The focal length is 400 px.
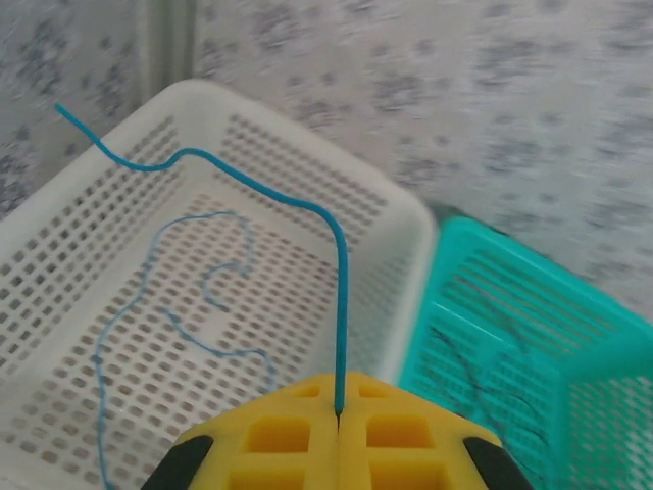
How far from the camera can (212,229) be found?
0.397m

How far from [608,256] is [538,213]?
0.299 feet

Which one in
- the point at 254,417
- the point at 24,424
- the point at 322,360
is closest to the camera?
the point at 254,417

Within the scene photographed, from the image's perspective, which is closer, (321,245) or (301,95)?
(301,95)

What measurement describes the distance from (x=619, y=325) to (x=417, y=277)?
9.22 inches

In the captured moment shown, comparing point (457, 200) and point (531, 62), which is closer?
point (531, 62)

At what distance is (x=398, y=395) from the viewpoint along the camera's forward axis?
78mm

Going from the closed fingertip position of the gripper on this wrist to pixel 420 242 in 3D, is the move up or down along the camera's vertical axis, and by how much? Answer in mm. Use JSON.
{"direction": "up", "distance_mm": 38}

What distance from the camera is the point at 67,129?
296 mm

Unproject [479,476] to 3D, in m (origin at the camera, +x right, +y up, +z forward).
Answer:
(0.020, -0.031, 0.054)

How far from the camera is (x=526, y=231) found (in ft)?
1.353

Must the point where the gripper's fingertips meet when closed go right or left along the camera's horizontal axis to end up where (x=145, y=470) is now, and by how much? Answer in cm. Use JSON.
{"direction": "left", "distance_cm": 13.6}

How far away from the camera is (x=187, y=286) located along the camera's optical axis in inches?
14.23

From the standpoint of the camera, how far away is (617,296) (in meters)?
0.446

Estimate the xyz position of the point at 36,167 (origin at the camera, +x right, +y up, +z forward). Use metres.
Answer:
(-0.210, 0.055, 0.282)

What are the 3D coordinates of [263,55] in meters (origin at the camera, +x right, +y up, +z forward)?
(-0.060, 0.168, 0.353)

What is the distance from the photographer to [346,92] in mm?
356

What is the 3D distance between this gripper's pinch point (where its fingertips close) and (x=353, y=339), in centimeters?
24.8

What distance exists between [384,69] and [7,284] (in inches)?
12.17

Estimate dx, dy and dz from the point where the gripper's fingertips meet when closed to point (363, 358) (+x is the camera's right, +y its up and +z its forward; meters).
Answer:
(0.023, -0.051, 0.211)

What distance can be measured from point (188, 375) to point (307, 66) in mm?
281

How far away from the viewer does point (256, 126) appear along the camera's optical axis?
0.365 m

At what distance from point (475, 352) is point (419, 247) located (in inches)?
6.38

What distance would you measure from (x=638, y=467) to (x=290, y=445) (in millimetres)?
416

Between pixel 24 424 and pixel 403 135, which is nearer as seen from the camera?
pixel 24 424

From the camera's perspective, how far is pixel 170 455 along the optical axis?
0.193 feet

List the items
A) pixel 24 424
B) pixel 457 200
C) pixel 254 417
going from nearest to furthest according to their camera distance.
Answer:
pixel 254 417
pixel 24 424
pixel 457 200
